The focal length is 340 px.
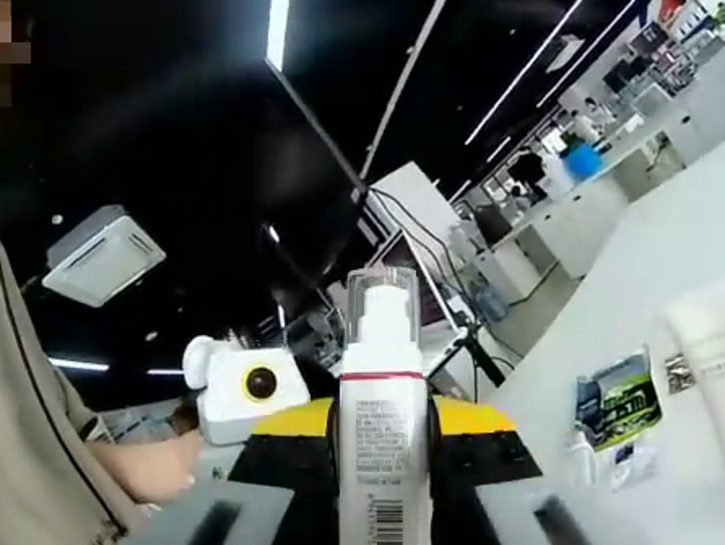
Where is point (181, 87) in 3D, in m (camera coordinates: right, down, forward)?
(-1.151, -1.114, 1.676)

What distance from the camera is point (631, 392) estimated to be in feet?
0.945

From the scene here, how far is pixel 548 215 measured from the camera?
2.617 meters

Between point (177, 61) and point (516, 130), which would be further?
point (516, 130)

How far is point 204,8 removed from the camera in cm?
129.6

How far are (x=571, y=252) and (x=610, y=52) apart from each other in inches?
144.16

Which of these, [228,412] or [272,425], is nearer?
[272,425]

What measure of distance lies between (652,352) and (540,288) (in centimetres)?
331.3

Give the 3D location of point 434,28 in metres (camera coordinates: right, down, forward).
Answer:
(0.612, -2.171, 2.439)

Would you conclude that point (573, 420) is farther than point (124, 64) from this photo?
No

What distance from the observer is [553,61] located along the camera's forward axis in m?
3.921

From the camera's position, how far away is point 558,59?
3.903 m

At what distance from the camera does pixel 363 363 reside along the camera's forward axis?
108mm

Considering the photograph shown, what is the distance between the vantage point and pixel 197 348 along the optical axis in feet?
0.740

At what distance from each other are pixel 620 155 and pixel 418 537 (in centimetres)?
268.2

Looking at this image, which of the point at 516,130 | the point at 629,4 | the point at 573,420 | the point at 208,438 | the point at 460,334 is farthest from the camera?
the point at 516,130

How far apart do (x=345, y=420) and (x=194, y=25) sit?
2.103 m

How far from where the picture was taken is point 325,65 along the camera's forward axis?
2294 mm

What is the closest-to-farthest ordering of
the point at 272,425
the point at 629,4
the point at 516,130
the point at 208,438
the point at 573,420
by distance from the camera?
the point at 272,425
the point at 208,438
the point at 573,420
the point at 629,4
the point at 516,130

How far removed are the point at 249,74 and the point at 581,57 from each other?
198.52 inches

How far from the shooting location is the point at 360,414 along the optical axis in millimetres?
101

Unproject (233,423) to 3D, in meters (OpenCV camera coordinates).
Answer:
(-0.085, 0.099, 0.196)

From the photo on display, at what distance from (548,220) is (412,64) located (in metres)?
1.870
